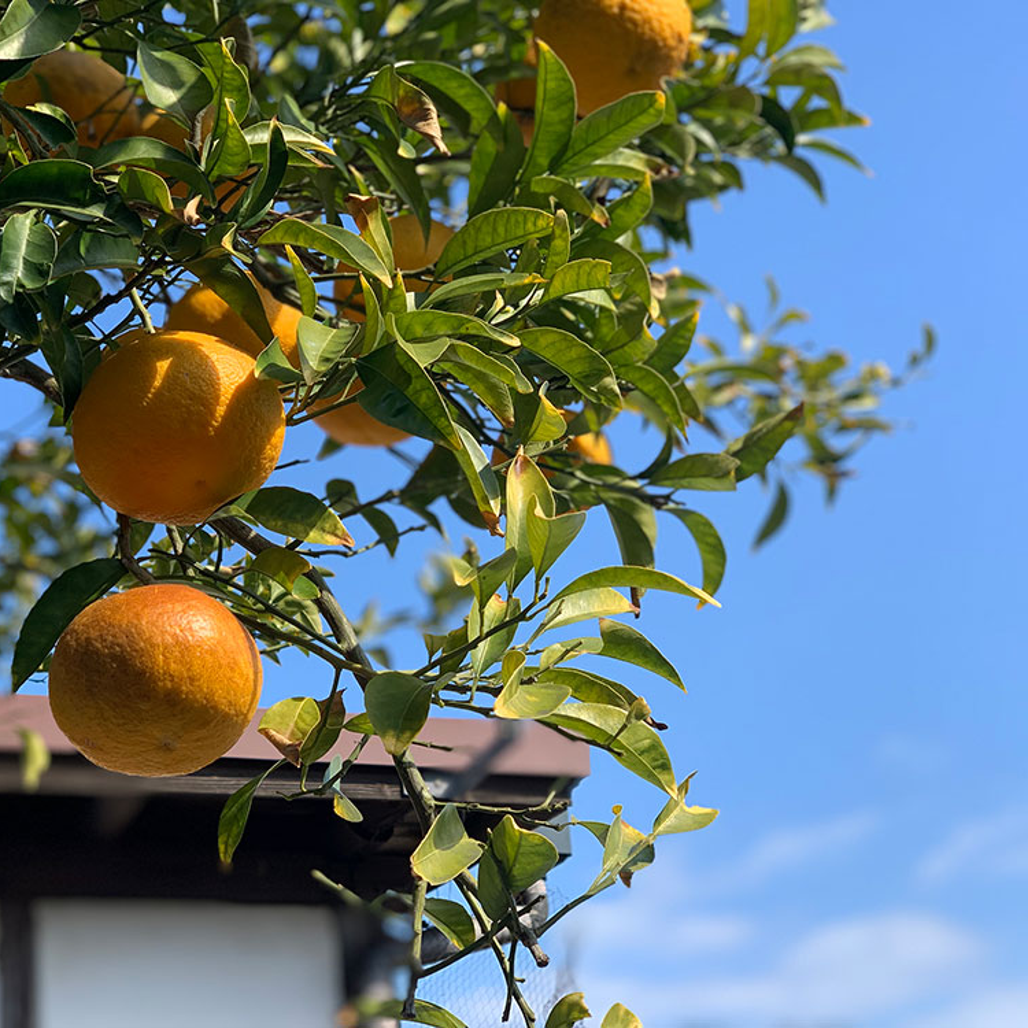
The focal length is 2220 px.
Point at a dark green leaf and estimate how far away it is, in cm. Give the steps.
Location: (59, 612)
Opposite edges: (10, 679), (107, 557)
Span in pixels = sqrt((107 - 10)**2 + (679 - 557)**2) = 156 px
Physical span ~ 6.6 cm
Distance = focal length * physical span / span in pixels = 2220 * 6.6 / 156 = 93.9 cm
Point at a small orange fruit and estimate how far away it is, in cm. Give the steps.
Location: (155, 680)
Opposite edges: (48, 694), (259, 666)
Span in pixels = sqrt((259 - 48)**2 + (694 - 666)**2) = 213 px
Physical span ~ 8.6 cm
Distance = focal length * physical span / span in pixels = 2220 * 8.6 / 213 = 89.6 cm
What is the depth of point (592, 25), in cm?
114.8
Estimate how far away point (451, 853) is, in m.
0.865
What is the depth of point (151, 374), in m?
0.868
